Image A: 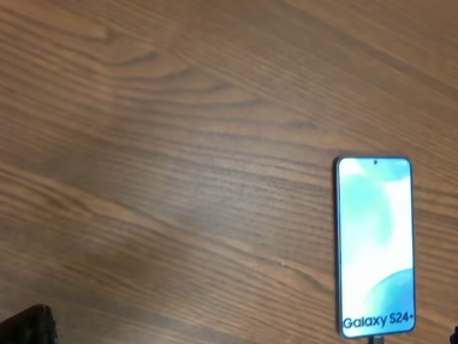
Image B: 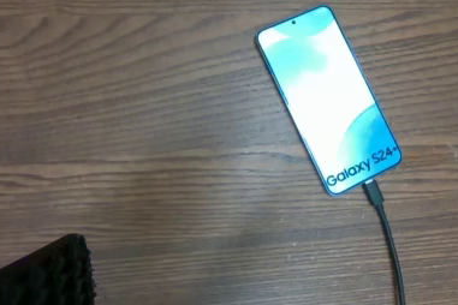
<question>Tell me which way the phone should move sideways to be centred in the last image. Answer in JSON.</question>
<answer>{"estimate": "left"}</answer>
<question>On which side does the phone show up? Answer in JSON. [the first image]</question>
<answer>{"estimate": "right"}</answer>
